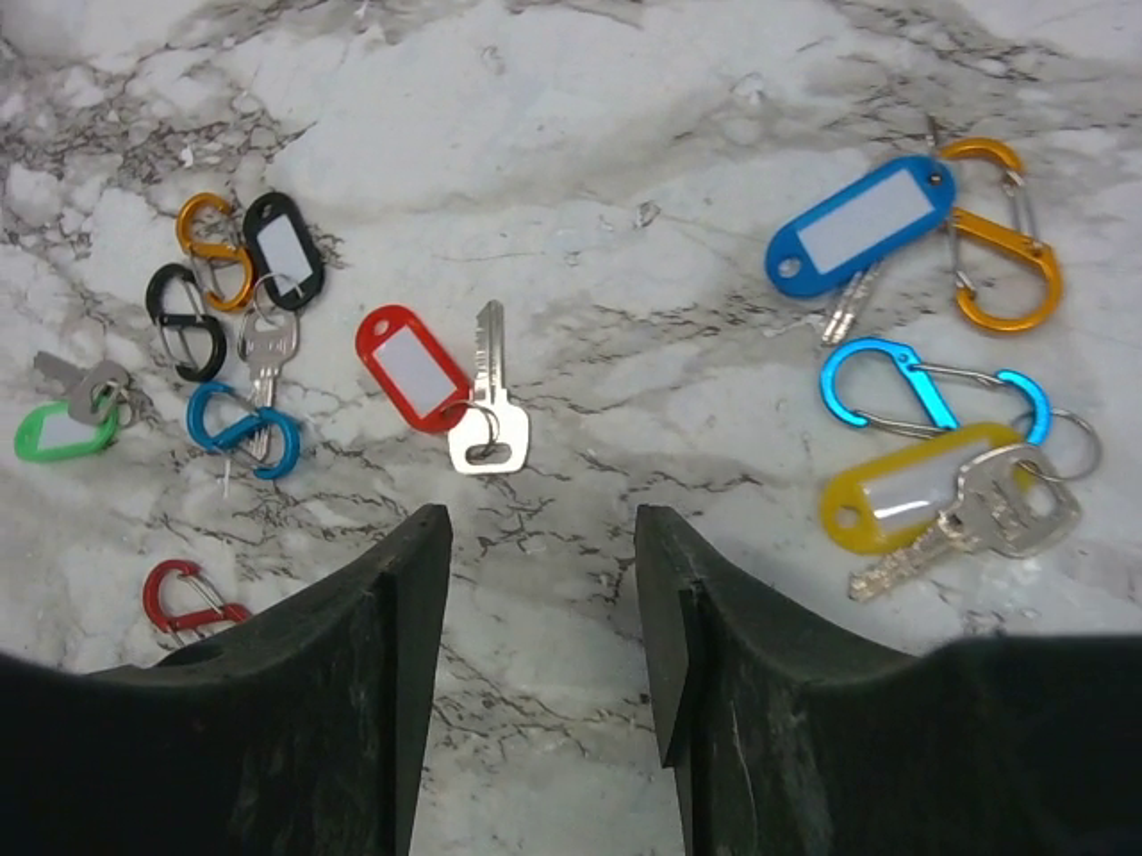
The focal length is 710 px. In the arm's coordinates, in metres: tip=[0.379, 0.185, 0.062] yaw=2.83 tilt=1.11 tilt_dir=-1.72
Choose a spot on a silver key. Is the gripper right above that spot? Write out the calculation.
Silver key: at (493, 432)
Spot straight below the gripper: (603, 530)
Error right in the image ≈ -0.032 m
Error up in the image ≈ 0.030 m
Image right, in the arm's axes = (cos(yaw), sin(yaw)) = (cos(2.83), sin(2.83)) = (-0.952, 0.307)
Image up, in the arm's axes = (-sin(yaw), cos(yaw)) = (-0.307, -0.952)
Move = error right × image right + error up × image up = -0.032 × (-0.952, 0.307) + 0.030 × (-0.307, -0.952) = (0.021, -0.038) m
Goal = tip + move = (0.379, 0.185) + (0.021, -0.038) = (0.400, 0.147) m
Length of the move = √(0.021² + (-0.038)²) = 0.043 m
Lined up (within 0.02 m)? 0.043 ≥ 0.02, so no
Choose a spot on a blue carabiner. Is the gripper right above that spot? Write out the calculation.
Blue carabiner: at (263, 418)
Spot straight below the gripper: (603, 530)
Error right in the image ≈ -0.110 m
Error up in the image ≈ 0.039 m
Image right, in the arm's axes = (cos(yaw), sin(yaw)) = (cos(2.83), sin(2.83)) = (-0.952, 0.307)
Image up, in the arm's axes = (-sin(yaw), cos(yaw)) = (-0.307, -0.952)
Move = error right × image right + error up × image up = -0.110 × (-0.952, 0.307) + 0.039 × (-0.307, -0.952) = (0.093, -0.071) m
Goal = tip + move = (0.379, 0.185) + (0.093, -0.071) = (0.472, 0.114) m
Length of the move = √(0.093² + (-0.071)²) = 0.117 m
Lined up (within 0.02 m)? 0.117 ≥ 0.02, so no
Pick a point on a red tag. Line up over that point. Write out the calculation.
Red tag: at (402, 355)
Spot straight below the gripper: (603, 530)
Error right in the image ≈ -0.061 m
Error up in the image ≈ 0.056 m
Image right, in the arm's axes = (cos(yaw), sin(yaw)) = (cos(2.83), sin(2.83)) = (-0.952, 0.307)
Image up, in the arm's axes = (-sin(yaw), cos(yaw)) = (-0.307, -0.952)
Move = error right × image right + error up × image up = -0.061 × (-0.952, 0.307) + 0.056 × (-0.307, -0.952) = (0.041, -0.072) m
Goal = tip + move = (0.379, 0.185) + (0.041, -0.072) = (0.420, 0.113) m
Length of the move = √(0.041² + (-0.072)²) = 0.083 m
Lined up already (within 0.02 m)? 0.083 ≥ 0.02, so no
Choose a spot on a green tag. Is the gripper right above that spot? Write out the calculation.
Green tag: at (49, 436)
Spot straight below the gripper: (603, 530)
Error right in the image ≈ -0.215 m
Error up in the image ≈ 0.042 m
Image right, in the arm's axes = (cos(yaw), sin(yaw)) = (cos(2.83), sin(2.83)) = (-0.952, 0.307)
Image up, in the arm's axes = (-sin(yaw), cos(yaw)) = (-0.307, -0.952)
Move = error right × image right + error up × image up = -0.215 × (-0.952, 0.307) + 0.042 × (-0.307, -0.952) = (0.192, -0.106) m
Goal = tip + move = (0.379, 0.185) + (0.192, -0.106) = (0.571, 0.079) m
Length of the move = √(0.192² + (-0.106)²) = 0.219 m
Lined up (within 0.02 m)? 0.219 ≥ 0.02, so no
